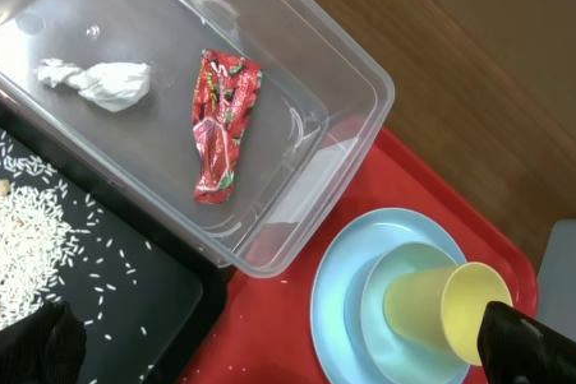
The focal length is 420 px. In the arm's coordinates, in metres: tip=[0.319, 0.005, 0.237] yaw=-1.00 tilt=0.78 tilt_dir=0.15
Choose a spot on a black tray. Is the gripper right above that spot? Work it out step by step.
Black tray: at (171, 304)
Spot straight below the gripper: (159, 291)
Offset right in the picture ≈ 0.011 m
Offset up in the picture ≈ -0.009 m
Picture right, in the arm's axes = (cos(yaw), sin(yaw)) = (cos(-1.00), sin(-1.00)) = (0.540, -0.841)
Picture up, in the arm's axes = (-sin(yaw), cos(yaw)) = (0.841, 0.540)
Move = offset right · picture right + offset up · picture up = 0.011 · (0.540, -0.841) + (-0.009) · (0.841, 0.540) = (-0.002, -0.014) m
New position = tip + move = (0.319, 0.005) + (-0.002, -0.014) = (0.317, -0.009) m
Length of the move = √((-0.002)² + (-0.014)²) = 0.014 m
Lined up (within 0.02 m)? 0.014 < 0.02, so yes
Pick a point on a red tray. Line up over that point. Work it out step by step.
Red tray: at (253, 366)
Spot straight below the gripper: (159, 291)
Offset right in the picture ≈ 0.078 m
Offset up in the picture ≈ -0.058 m
Picture right, in the arm's axes = (cos(yaw), sin(yaw)) = (cos(-1.00), sin(-1.00)) = (0.540, -0.841)
Picture up, in the arm's axes = (-sin(yaw), cos(yaw)) = (0.841, 0.540)
Move = offset right · picture right + offset up · picture up = 0.078 · (0.540, -0.841) + (-0.058) · (0.841, 0.540) = (-0.007, -0.097) m
New position = tip + move = (0.319, 0.005) + (-0.007, -0.097) = (0.312, -0.092) m
Length of the move = √((-0.007)² + (-0.097)²) = 0.097 m
Lined up to begin with (within 0.02 m)? 0.097 ≥ 0.02, so no
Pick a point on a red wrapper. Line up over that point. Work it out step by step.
Red wrapper: at (227, 84)
Spot straight below the gripper: (159, 291)
Offset right in the picture ≈ 0.042 m
Offset up in the picture ≈ 0.173 m
Picture right, in the arm's axes = (cos(yaw), sin(yaw)) = (cos(-1.00), sin(-1.00)) = (0.540, -0.841)
Picture up, in the arm's axes = (-sin(yaw), cos(yaw)) = (0.841, 0.540)
Move = offset right · picture right + offset up · picture up = 0.042 · (0.540, -0.841) + 0.173 · (0.841, 0.540) = (0.168, 0.058) m
New position = tip + move = (0.319, 0.005) + (0.168, 0.058) = (0.487, 0.063) m
Length of the move = √(0.168² + 0.058²) = 0.178 m
Lined up to begin with (within 0.02 m)? 0.178 ≥ 0.02, so no
